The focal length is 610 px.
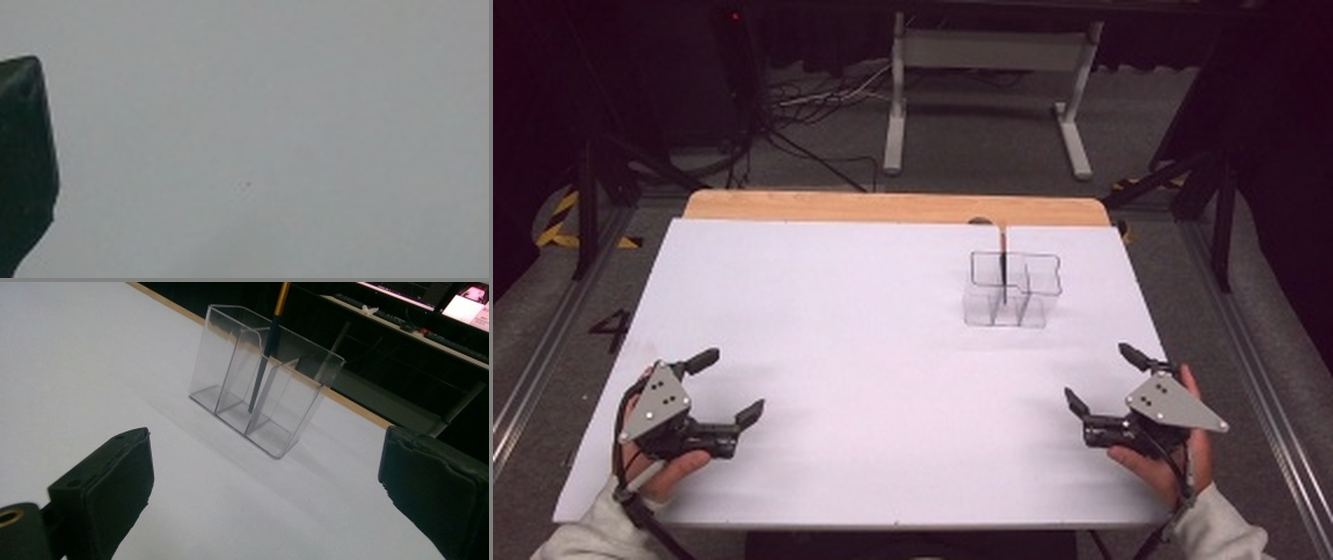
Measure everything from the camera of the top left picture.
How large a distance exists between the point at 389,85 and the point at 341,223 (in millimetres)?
77

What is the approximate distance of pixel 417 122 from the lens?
227 mm

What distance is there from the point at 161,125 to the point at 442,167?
0.11 m

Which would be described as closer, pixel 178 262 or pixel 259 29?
pixel 178 262

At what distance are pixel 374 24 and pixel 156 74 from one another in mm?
106

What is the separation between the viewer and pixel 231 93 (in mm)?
259

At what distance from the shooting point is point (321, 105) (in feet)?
0.80

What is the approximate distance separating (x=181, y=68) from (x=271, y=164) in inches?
3.21

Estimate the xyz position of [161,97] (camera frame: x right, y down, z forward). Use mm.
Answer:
(-35, -18, 266)

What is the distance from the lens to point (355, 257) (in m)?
0.18

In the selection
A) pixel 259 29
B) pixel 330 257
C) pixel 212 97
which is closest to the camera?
pixel 330 257

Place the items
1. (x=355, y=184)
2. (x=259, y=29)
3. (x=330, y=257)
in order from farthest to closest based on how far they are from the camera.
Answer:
1. (x=259, y=29)
2. (x=355, y=184)
3. (x=330, y=257)

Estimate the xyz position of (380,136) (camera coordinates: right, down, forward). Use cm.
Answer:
(5.1, -0.1, 22.5)

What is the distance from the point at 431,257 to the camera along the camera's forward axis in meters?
0.18

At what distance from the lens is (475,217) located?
7.39 inches

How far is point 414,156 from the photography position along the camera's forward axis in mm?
213

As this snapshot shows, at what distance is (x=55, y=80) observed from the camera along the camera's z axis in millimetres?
290

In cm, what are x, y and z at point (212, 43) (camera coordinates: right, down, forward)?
(-1.5, -4.6, 29.5)

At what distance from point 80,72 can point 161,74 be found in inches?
1.63

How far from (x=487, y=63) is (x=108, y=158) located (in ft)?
0.52

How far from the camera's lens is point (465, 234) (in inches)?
7.25

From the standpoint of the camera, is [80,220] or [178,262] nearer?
[178,262]
